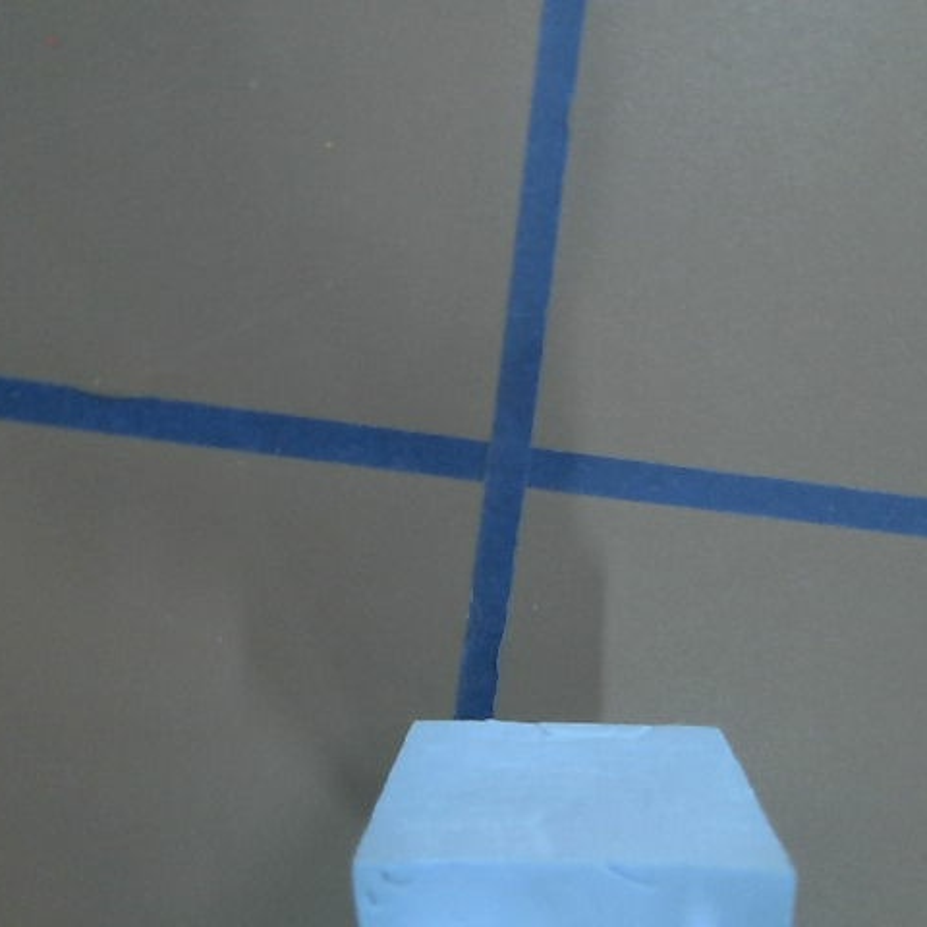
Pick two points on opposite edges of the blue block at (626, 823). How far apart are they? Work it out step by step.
Actual size ≈ 5.9 cm
Edges: (369, 823), (767, 823)
Size in pixels = 767 − 369 = 398 px
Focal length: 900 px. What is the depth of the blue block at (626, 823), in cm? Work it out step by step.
Depth = focal length × actual size ÷ size in pixels = 900 × 5.9 ÷ 398 = 13.3 cm
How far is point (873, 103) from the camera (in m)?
0.215
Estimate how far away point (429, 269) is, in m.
0.211
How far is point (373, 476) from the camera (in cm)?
21.4
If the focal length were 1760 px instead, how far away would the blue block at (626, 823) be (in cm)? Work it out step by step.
Depth = focal length × actual size ÷ size in pixels = 1760 × 5.9 ÷ 398 = 26.1 cm
